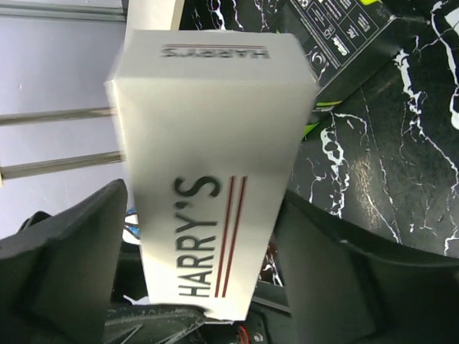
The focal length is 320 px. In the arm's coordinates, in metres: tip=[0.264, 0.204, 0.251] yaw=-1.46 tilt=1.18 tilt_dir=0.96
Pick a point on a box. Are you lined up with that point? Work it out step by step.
Box: pixel (215, 106)
Spot straight below the gripper: (452, 142)
Gap right in the image ≈ 0.049 m, after correcting for the viewing angle (in raw pixels, the point is left of the landing spot)
Gap up in the image ≈ 0.043 m
Image right, in the arm's axes = (cos(yaw), sin(yaw)) = (cos(-1.46), sin(-1.46)) = (0.111, -0.994)
Image up, in the arm's axes = (-sin(yaw), cos(yaw)) = (0.994, 0.111)
Move = gap right × image right + gap up × image up = 0.049 × (0.111, -0.994) + 0.043 × (0.994, 0.111) = (0.048, -0.044) m
Goal = tip + move = (0.264, 0.204) + (0.048, -0.044) = (0.312, 0.160) m
Distance to move = √(0.048² + (-0.044)²) = 0.065 m
Lined up (within 0.02 m)? 0.065 ≥ 0.02, so no
